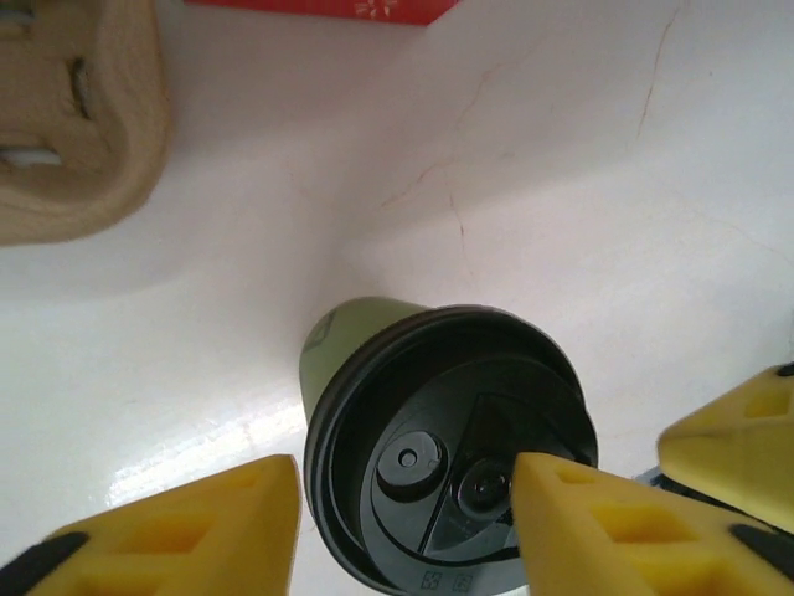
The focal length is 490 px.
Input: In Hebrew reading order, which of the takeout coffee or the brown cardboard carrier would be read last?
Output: The brown cardboard carrier
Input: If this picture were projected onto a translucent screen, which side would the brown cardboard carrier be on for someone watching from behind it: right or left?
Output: Right
